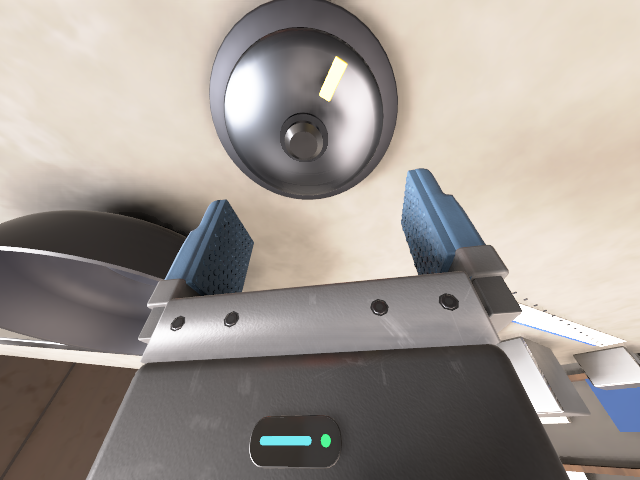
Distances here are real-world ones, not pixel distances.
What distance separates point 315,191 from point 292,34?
10.9cm

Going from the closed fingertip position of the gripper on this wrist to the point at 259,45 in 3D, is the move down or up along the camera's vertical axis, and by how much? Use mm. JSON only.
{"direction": "up", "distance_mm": 99}

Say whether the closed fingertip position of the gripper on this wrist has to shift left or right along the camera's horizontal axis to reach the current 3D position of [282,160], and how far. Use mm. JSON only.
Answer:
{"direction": "left", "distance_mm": 30}

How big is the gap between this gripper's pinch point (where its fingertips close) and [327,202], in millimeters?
121

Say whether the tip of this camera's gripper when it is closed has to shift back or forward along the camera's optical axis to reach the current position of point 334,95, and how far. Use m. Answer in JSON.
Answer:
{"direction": "forward", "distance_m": 0.019}

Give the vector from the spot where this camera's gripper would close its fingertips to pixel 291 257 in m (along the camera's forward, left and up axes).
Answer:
(0.194, 0.041, -0.042)

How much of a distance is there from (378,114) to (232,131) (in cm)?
10.8

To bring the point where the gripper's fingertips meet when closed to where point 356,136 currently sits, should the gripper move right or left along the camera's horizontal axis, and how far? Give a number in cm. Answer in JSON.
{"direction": "right", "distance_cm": 2.8}

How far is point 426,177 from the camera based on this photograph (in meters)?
0.102

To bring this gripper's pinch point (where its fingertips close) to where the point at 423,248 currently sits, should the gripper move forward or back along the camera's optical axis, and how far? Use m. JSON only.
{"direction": "back", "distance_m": 0.032}

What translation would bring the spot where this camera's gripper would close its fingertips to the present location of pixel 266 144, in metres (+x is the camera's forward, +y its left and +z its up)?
(0.043, 0.041, 0.057)

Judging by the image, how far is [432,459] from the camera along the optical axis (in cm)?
4.1

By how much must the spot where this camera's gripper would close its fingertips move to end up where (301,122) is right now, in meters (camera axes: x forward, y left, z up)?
(0.024, 0.012, 0.064)

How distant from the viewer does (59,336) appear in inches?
12.27

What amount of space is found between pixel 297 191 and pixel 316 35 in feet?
0.360

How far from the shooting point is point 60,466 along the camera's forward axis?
1012mm

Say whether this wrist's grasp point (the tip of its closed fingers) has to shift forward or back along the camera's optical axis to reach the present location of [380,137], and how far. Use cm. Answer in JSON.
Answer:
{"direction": "forward", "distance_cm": 4.6}

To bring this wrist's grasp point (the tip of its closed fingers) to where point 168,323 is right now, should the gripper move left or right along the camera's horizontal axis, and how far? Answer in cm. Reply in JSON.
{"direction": "left", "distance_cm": 4.7}

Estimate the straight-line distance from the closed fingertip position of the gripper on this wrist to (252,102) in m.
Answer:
0.092

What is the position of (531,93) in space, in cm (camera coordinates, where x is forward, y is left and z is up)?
(16.9, -15.9, 11.0)
